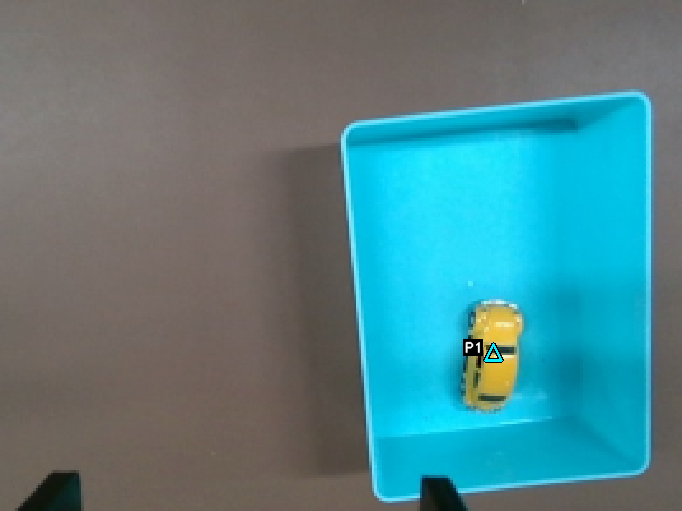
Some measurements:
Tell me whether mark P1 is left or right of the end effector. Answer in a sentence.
For alignment with mark P1, the direction of travel is right.
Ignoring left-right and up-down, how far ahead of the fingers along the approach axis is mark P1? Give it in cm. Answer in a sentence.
The along-axis distance from the fingertips to mark P1 works out to 38.0 centimeters.
